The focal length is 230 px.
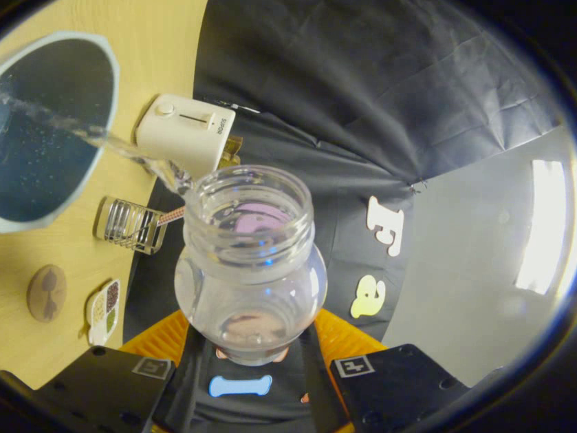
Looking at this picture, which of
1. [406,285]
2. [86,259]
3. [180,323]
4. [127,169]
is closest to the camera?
[180,323]

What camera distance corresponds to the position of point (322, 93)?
0.806m

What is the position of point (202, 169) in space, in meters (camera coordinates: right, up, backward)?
(-0.163, 0.104, -0.403)

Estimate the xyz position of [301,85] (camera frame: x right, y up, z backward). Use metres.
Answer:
(0.075, 0.607, -0.776)

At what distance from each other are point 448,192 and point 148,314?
1652 millimetres

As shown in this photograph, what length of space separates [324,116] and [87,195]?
3.182ft

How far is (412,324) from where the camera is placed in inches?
44.00

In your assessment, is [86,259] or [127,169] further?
[127,169]

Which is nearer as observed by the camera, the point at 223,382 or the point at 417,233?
the point at 223,382

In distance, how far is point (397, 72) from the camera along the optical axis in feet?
2.049

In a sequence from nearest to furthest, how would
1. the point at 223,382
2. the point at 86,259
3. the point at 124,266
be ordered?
the point at 86,259 < the point at 124,266 < the point at 223,382

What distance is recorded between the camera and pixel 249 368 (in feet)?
2.258

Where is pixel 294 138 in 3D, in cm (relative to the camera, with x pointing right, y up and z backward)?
(3.9, 42.9, -102.4)

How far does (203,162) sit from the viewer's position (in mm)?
374

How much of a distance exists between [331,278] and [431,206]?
2.677ft

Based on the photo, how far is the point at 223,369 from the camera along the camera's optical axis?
64.3 centimetres

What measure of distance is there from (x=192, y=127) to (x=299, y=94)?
679 mm

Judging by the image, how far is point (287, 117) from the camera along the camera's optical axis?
962mm

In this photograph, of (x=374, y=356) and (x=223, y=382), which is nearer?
(x=374, y=356)

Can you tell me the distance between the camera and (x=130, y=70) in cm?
18.3

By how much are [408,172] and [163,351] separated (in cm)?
139.7

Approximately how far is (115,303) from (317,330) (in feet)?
1.445

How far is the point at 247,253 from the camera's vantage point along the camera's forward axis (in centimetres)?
6.7
